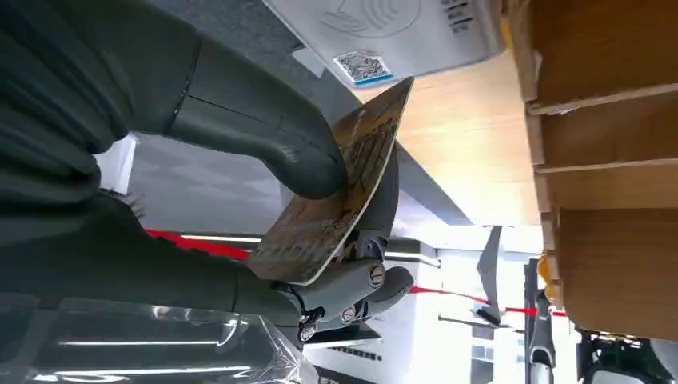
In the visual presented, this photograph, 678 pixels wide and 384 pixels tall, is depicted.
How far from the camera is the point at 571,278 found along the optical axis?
0.610ft

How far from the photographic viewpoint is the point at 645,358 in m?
1.425

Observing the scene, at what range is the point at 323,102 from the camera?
1.213 meters

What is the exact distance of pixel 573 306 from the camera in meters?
0.180
